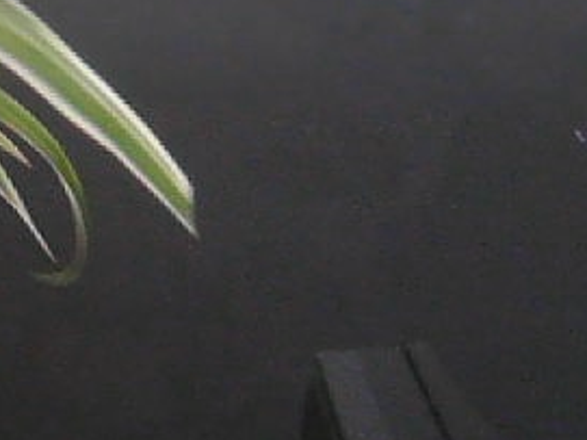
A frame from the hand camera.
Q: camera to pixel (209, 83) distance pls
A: 561 millimetres
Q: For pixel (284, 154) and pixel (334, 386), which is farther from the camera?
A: pixel (284, 154)
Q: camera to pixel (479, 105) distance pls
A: 570 millimetres
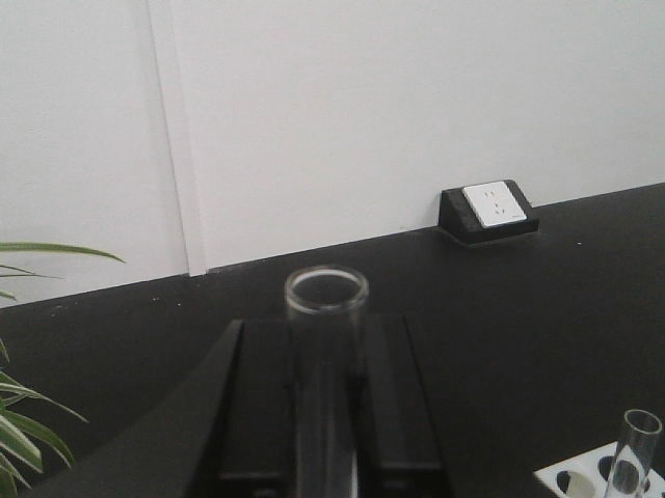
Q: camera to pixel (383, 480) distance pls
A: 74 millimetres
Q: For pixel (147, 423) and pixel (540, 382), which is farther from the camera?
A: pixel (540, 382)
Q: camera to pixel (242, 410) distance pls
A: 87 millimetres
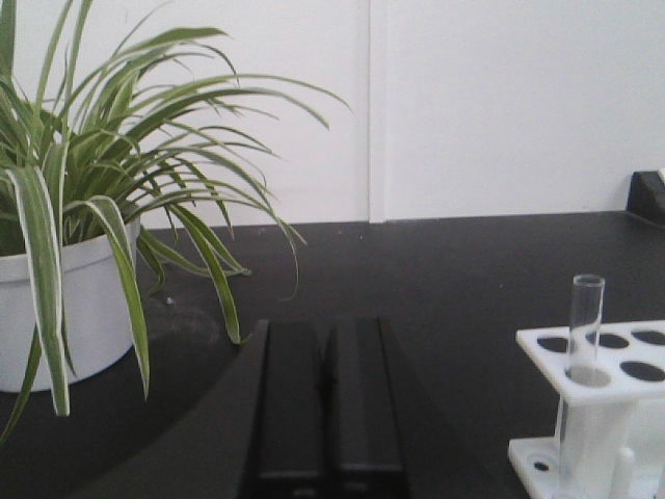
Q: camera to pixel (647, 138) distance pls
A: 857 millimetres
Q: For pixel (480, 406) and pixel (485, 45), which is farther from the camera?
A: pixel (485, 45)
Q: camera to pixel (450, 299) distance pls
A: 586 millimetres
